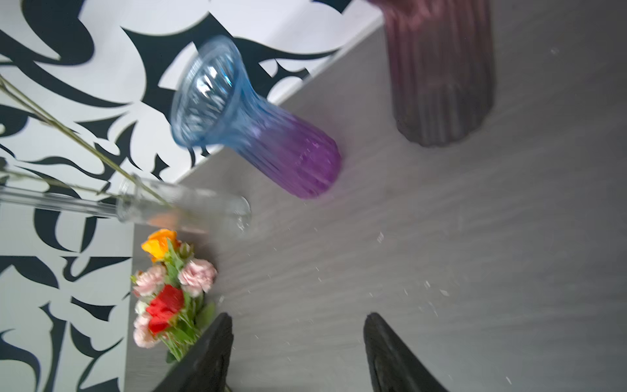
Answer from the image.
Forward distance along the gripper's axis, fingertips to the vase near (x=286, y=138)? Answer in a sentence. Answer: Depth-wise, along the approach, the vase near (x=286, y=138) lies in front of the fingers by 192 millimetres.
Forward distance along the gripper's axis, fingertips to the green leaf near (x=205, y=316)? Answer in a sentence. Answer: Depth-wise, along the approach, the green leaf near (x=205, y=316) lies in front of the fingers by 241 millimetres.
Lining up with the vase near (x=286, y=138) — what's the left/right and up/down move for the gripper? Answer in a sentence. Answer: Pointing the fingers straight at the vase near (x=286, y=138) calls for a shift of 16 millimetres left and 31 millimetres up.
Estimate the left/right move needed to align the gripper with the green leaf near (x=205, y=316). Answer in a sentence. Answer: Measured left/right from the fingertips, the green leaf near (x=205, y=316) sits 196 millimetres left.
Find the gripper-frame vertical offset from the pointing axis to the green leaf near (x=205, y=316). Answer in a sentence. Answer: For the arm to point straight at the green leaf near (x=205, y=316), its up/down shift in the tool frame is 320 millimetres down.
